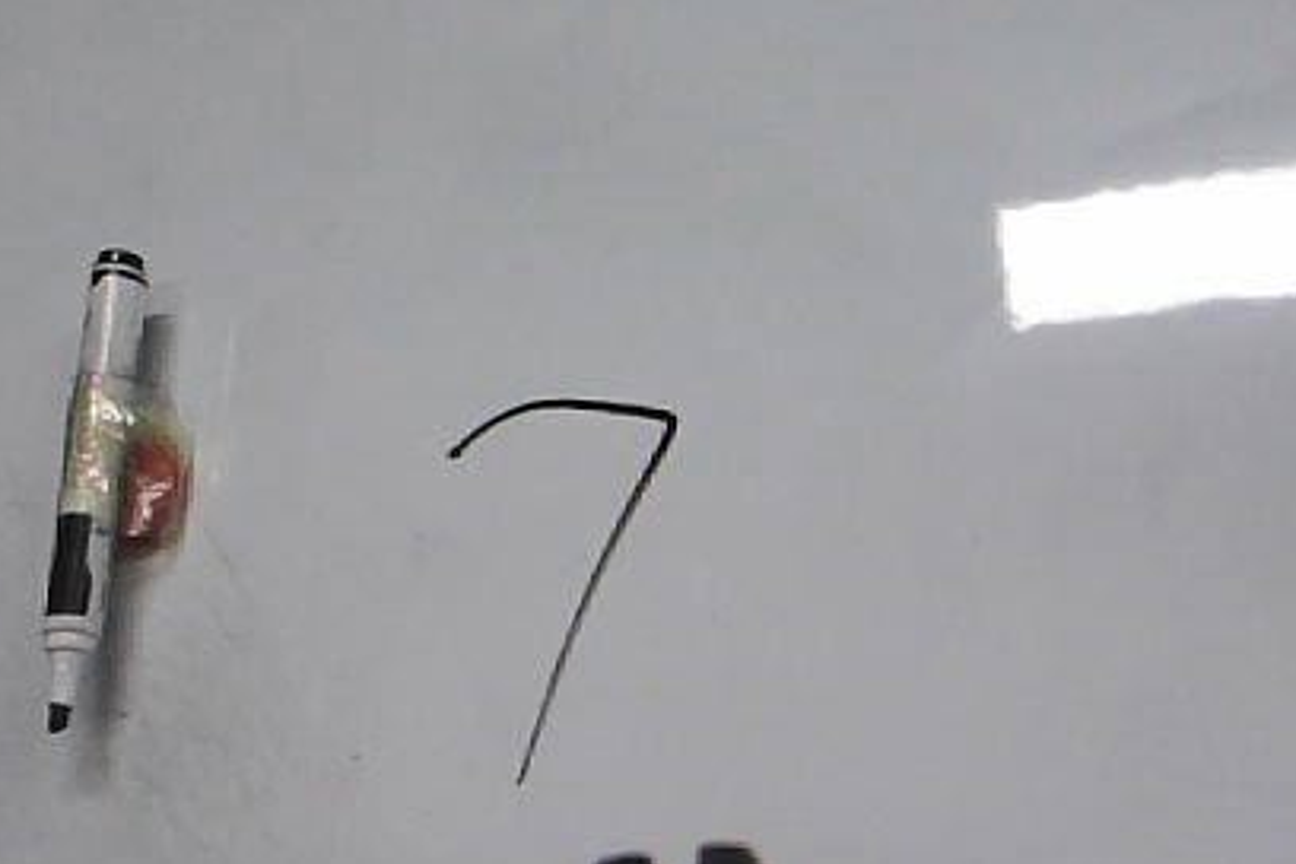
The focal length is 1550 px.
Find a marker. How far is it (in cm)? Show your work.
Pixel: (106, 373)
Edge pixels: (56, 732), (122, 251)
Apparent size = sqrt((122 - 56)^2 + (732 - 251)^2) = 486 px
Actual size ≈ 13.7 cm
Distance from the camera = focal length * actual size / apparent size = 1550 * 13.7 / 486 = 43.7 cm
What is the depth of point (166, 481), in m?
0.434
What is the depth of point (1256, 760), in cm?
30.7
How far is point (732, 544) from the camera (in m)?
0.366
